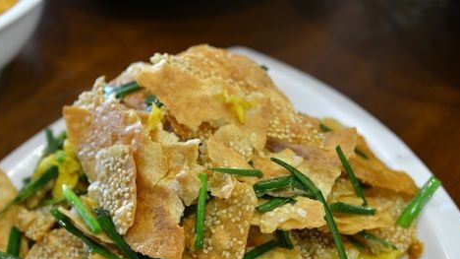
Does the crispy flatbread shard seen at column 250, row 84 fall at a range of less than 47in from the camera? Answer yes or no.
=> Yes.
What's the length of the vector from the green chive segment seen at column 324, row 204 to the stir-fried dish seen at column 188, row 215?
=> 2in.
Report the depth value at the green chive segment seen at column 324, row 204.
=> 17in.
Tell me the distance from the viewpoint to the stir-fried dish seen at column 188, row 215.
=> 17in.
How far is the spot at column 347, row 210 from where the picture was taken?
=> 18in.
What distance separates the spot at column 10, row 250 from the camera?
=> 19in.
